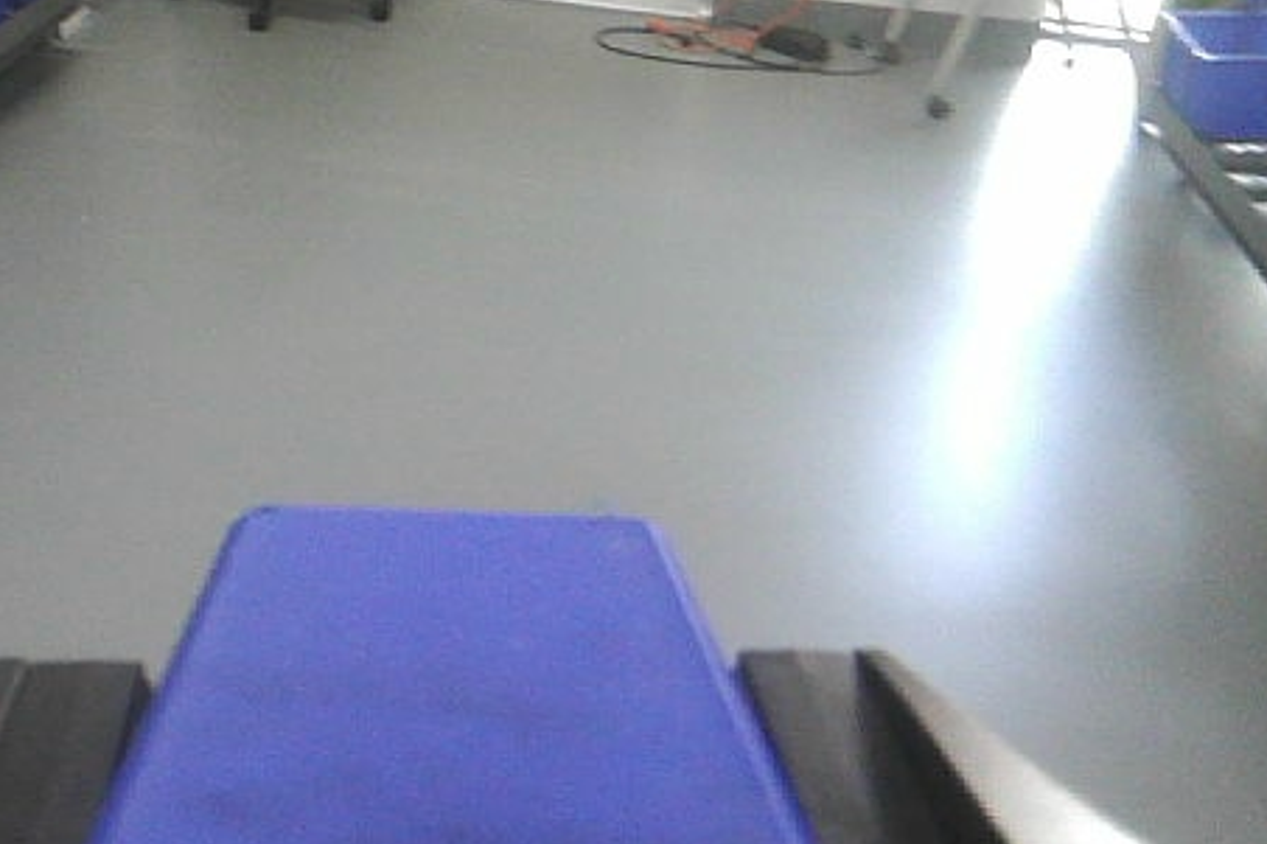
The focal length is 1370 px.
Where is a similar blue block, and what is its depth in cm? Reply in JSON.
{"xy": [449, 825], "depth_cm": 8.1}
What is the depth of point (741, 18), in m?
3.903
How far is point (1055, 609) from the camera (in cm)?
173.9
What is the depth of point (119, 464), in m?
1.881
